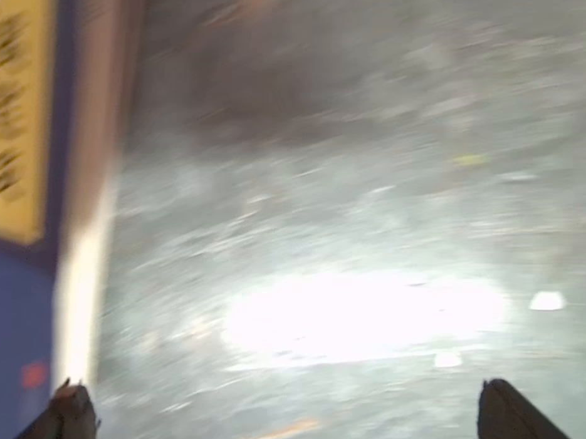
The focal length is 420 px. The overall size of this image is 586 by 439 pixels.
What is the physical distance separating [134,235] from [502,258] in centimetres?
15.0

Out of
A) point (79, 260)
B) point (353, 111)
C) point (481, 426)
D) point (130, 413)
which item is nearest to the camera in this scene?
point (481, 426)

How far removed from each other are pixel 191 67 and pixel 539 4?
13.2 centimetres

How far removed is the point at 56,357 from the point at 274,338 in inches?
3.20

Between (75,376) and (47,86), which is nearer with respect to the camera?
(47,86)

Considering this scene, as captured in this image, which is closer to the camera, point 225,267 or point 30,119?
point 30,119

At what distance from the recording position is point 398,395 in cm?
19.7

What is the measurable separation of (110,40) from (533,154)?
161 mm

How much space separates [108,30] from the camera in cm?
12.3

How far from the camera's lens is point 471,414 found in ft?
0.663

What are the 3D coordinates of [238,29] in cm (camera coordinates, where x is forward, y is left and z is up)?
(14.7, 2.0, 6.5)

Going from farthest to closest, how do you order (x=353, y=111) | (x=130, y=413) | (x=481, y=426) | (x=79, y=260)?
1. (x=130, y=413)
2. (x=353, y=111)
3. (x=79, y=260)
4. (x=481, y=426)

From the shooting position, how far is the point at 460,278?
18.2cm

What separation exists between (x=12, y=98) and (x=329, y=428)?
0.173 meters

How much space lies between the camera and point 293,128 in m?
0.159

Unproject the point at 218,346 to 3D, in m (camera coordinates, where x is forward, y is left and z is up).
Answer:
(0.183, 0.031, -0.048)

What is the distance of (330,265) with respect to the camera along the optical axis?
17.7 centimetres

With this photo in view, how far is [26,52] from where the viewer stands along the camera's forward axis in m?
0.116

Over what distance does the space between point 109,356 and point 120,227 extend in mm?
53

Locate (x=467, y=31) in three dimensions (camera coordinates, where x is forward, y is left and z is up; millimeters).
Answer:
(153, -66, 67)

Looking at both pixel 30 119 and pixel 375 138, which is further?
pixel 375 138

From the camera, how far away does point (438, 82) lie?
0.518ft

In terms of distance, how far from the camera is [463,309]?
18.7 cm
